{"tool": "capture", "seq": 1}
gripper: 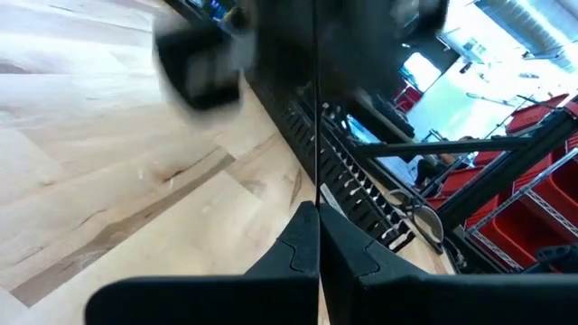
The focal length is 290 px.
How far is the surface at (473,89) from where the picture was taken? 308 centimetres.
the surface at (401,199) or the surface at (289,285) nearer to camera The surface at (289,285).
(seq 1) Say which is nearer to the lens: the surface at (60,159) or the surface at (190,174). The surface at (60,159).
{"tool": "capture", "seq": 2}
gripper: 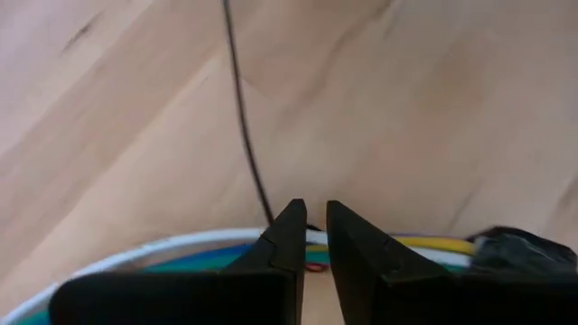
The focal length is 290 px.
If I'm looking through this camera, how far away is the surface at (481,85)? 15 centimetres.
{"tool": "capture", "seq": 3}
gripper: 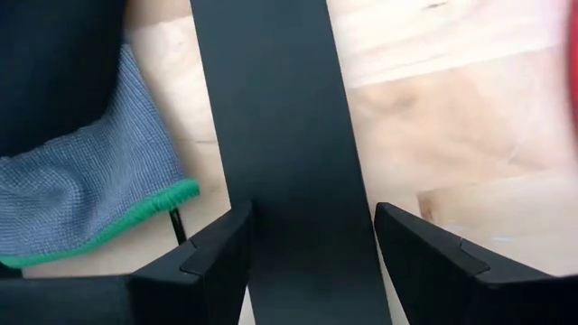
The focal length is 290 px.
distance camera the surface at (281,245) 11 centimetres.
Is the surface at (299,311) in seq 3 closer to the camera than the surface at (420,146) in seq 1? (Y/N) Y.
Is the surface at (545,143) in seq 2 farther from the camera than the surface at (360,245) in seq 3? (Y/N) Y.
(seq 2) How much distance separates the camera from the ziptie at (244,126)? 14 centimetres.
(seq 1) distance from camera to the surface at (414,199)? 55 centimetres.
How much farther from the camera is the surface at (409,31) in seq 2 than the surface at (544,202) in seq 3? 5 centimetres.
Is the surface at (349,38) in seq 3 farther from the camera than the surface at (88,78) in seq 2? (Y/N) N.
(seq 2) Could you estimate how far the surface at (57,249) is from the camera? 13 centimetres.
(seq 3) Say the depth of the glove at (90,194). 11 centimetres.
